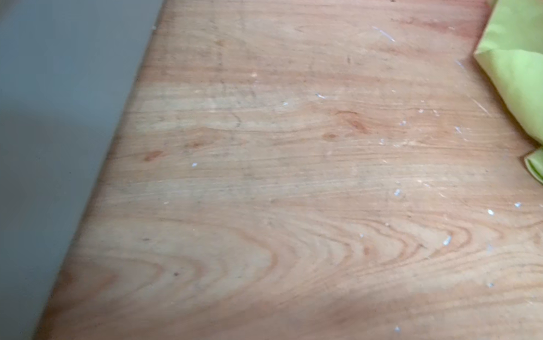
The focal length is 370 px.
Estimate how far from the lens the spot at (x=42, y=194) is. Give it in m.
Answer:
0.163 m.
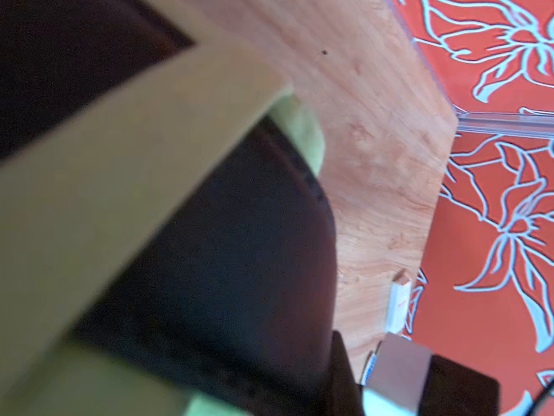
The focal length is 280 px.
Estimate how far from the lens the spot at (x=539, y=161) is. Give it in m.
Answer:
0.511 m.
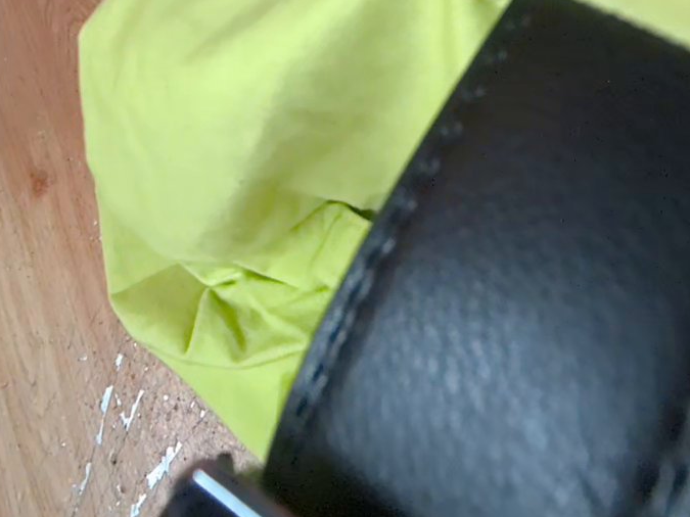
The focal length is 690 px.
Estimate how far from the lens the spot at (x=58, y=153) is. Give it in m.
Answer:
0.398 m.
